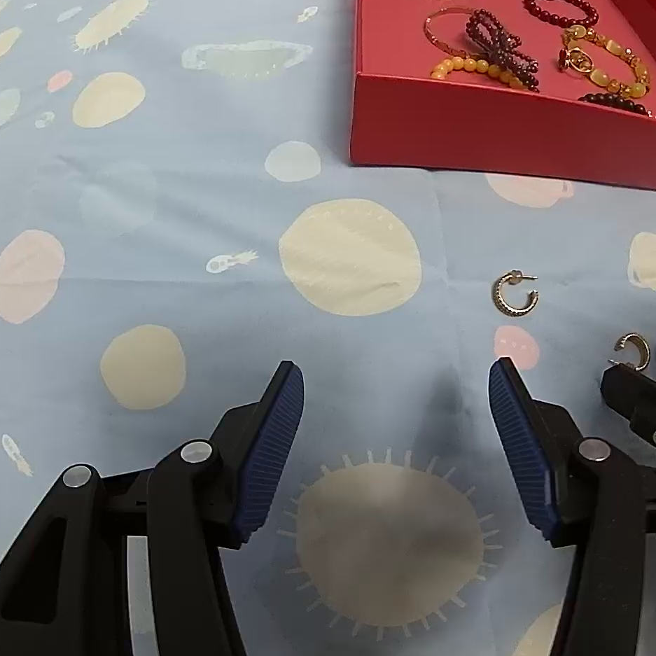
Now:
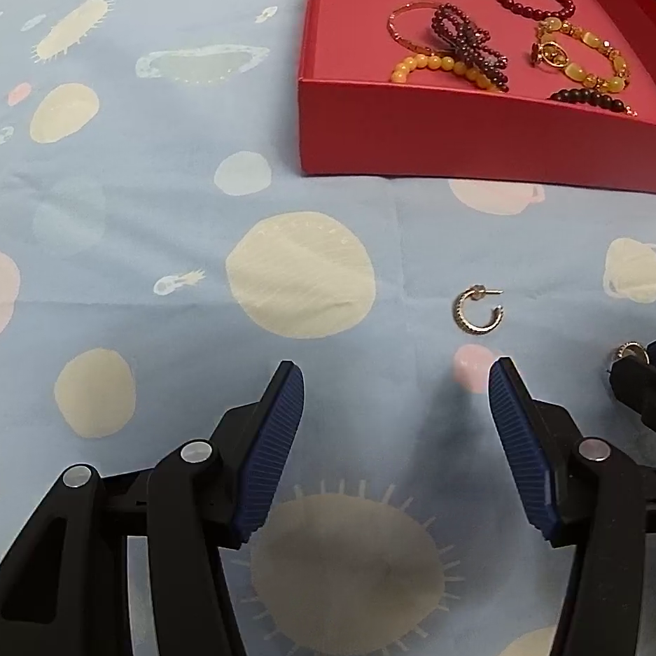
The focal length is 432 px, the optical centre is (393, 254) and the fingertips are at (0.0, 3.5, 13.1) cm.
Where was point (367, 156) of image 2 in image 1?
[411, 149]
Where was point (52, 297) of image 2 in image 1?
[99, 274]
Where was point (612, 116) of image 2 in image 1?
[634, 117]
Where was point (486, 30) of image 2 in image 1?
[518, 36]
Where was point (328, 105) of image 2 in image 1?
[379, 98]
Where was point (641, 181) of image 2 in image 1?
out of view
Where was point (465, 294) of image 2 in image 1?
[503, 278]
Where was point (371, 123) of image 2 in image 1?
[419, 117]
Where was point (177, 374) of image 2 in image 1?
[229, 348]
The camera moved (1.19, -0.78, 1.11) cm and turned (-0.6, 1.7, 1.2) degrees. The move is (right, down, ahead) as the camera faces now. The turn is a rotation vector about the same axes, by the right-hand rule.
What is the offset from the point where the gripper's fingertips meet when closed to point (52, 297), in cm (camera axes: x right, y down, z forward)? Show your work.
In image 1: (99, 274)
Lens distortion: too large to triangulate
Depth: about 13.1 cm
Right of the camera: about -13.5 cm
Down from the camera: about 1.7 cm
Offset = (right, down, depth) - fingertips = (-13.5, 1.7, 13.1) - (0.0, 3.5, 13.1) = (-13.5, -1.8, 0.0) cm
Between the fingers? no
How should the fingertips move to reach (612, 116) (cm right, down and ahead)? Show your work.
In image 1: (634, 117)
Lens distortion: too large to triangulate
Depth: about 14.7 cm
Right of the camera: about 8.6 cm
Down from the camera: about -5.4 cm
Offset = (right, down, depth) - fingertips = (8.6, -5.4, 14.7) - (0.0, 3.5, 13.1) = (8.6, -8.9, 1.6) cm
Between the fingers? no
